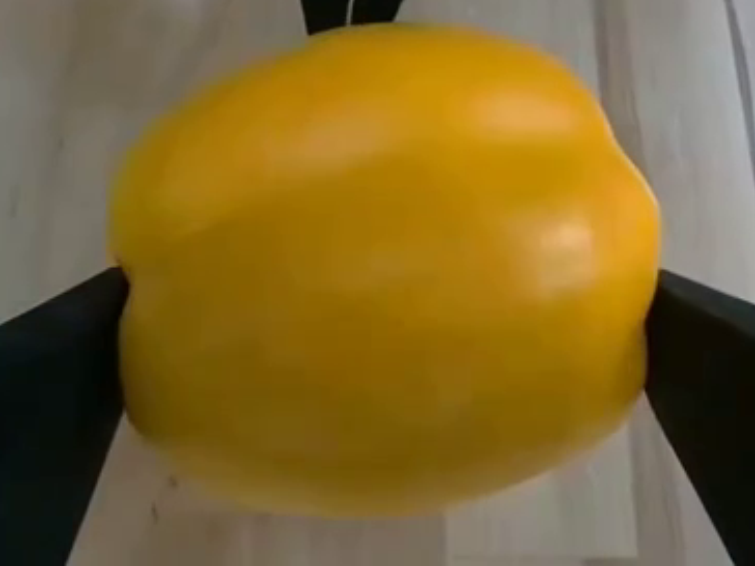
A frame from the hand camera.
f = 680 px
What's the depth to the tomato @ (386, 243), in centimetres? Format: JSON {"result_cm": 8.3}
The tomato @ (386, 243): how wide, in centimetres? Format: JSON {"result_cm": 7.3}
